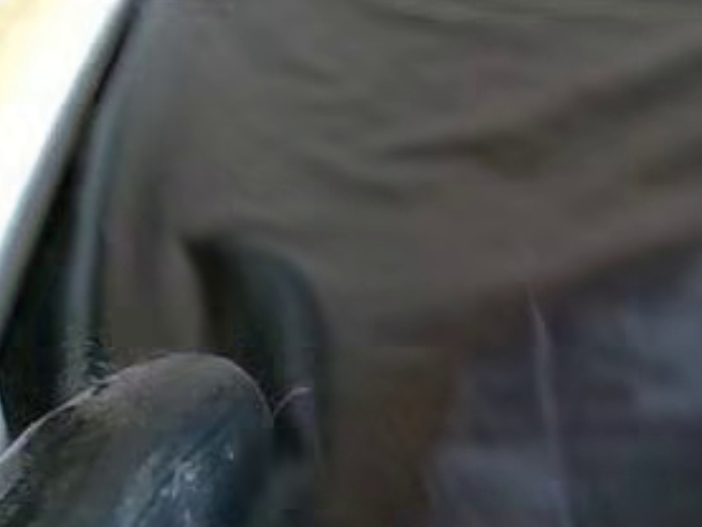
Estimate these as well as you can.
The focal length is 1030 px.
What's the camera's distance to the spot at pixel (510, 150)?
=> 0.383 m
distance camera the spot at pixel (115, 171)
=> 0.377 m
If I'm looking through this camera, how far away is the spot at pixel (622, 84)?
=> 0.432 m
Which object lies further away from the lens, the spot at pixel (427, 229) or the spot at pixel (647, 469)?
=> the spot at pixel (427, 229)
